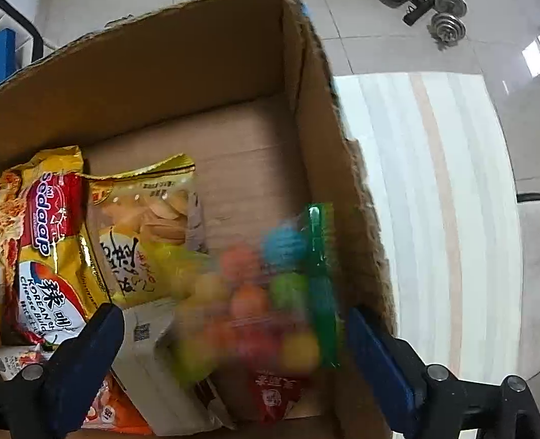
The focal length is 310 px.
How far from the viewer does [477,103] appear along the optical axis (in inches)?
8.16

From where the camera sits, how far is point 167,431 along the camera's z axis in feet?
0.55

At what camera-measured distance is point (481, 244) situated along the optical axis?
8.01 inches

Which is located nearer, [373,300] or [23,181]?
[373,300]

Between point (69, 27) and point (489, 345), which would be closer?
point (489, 345)

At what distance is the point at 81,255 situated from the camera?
7.58 inches

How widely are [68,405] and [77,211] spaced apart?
0.17 metres

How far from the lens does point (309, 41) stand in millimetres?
102

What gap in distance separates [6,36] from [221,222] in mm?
780

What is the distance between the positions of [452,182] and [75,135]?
27.2 cm

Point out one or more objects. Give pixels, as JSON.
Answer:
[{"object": "cardboard box", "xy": [316, 162]}]

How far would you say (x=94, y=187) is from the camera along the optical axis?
0.17 meters

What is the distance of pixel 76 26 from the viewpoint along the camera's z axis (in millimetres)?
989

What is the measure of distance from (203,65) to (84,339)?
0.14 meters

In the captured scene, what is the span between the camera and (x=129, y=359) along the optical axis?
0.529 ft

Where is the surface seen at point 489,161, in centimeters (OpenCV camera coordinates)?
(18.0, -4.6, 20.5)

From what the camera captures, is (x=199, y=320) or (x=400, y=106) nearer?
(x=199, y=320)

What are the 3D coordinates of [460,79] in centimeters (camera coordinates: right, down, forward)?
(16.4, -11.5, 20.9)
